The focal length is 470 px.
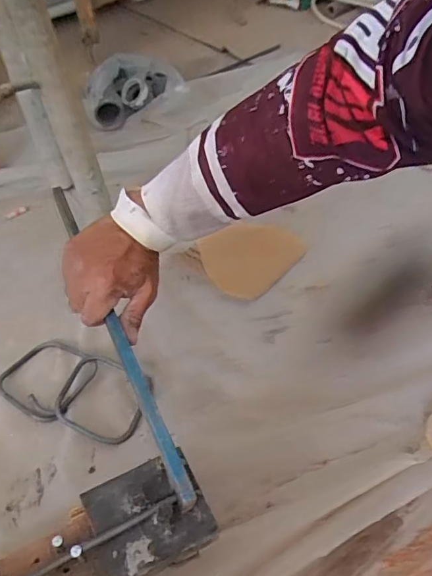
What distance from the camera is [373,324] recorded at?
67.6cm

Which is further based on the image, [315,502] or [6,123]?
[6,123]

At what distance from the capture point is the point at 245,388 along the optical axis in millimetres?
576

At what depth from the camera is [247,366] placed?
0.60 m

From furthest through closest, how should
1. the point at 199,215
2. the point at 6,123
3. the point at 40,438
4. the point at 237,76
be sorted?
the point at 237,76, the point at 6,123, the point at 40,438, the point at 199,215

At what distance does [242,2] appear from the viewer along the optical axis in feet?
4.22

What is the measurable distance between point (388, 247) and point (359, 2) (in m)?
1.01

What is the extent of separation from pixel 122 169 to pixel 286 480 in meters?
0.57

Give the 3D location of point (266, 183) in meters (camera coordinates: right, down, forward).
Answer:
(0.042, -0.086, 0.410)

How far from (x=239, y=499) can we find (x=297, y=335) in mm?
241

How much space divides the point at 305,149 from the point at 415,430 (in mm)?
372

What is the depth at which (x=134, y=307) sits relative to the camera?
0.46m

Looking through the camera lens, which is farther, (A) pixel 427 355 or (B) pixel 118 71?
(B) pixel 118 71

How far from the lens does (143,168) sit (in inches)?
33.20

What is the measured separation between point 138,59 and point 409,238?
24.31 inches

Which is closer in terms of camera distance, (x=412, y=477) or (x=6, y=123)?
(x=412, y=477)

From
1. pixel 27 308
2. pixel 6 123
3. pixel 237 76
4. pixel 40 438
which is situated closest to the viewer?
pixel 40 438

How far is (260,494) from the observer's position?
1.608 feet

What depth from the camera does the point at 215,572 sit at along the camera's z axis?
422mm

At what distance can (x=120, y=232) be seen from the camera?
459 millimetres

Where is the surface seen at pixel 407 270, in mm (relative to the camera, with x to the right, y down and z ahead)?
(301, -25, 761)

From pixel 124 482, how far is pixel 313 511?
0.22 metres

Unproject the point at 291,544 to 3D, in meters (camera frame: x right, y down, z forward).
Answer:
(0.076, 0.257, 0.453)
